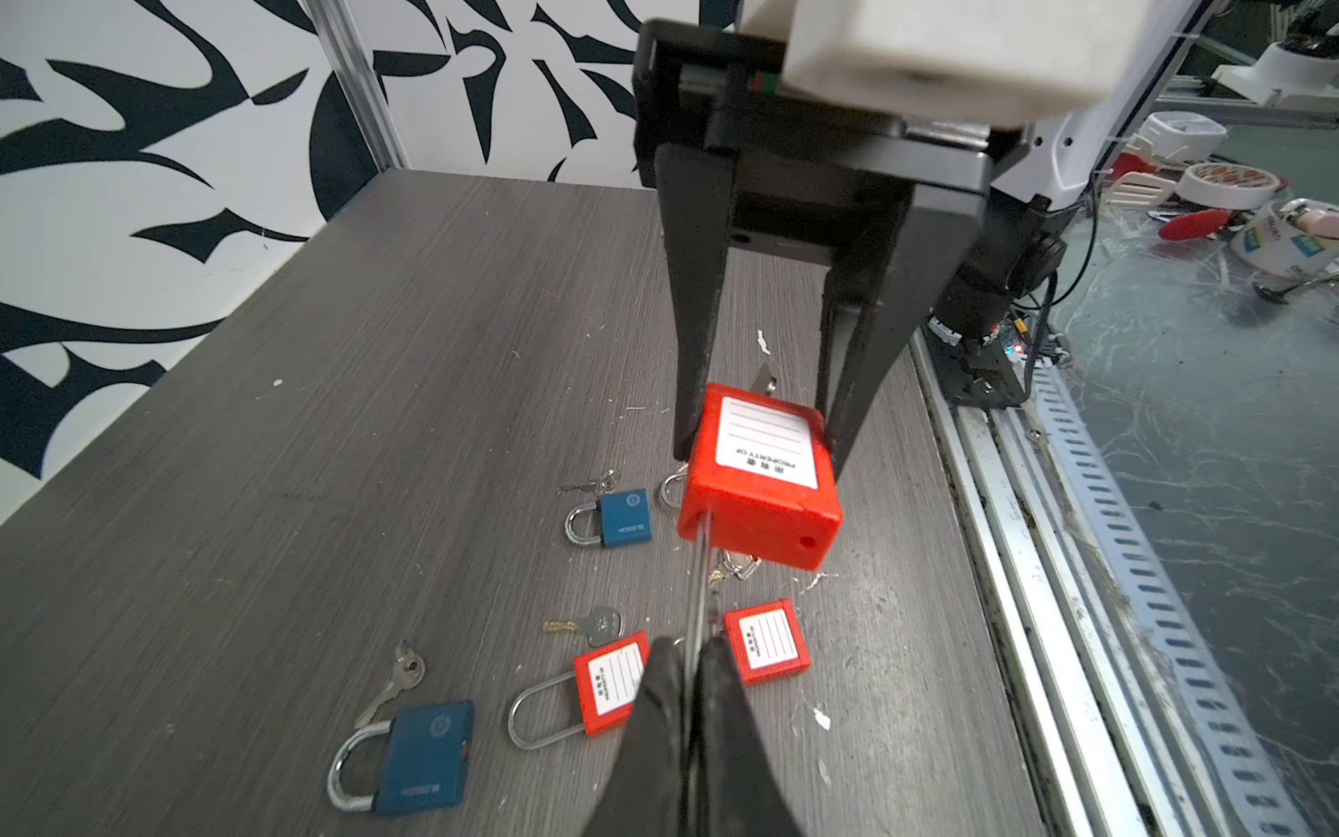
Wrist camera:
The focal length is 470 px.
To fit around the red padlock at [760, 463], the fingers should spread 0.04 metres.
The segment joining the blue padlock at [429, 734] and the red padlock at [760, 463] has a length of 0.26 metres.
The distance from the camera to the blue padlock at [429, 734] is 0.26 metres.
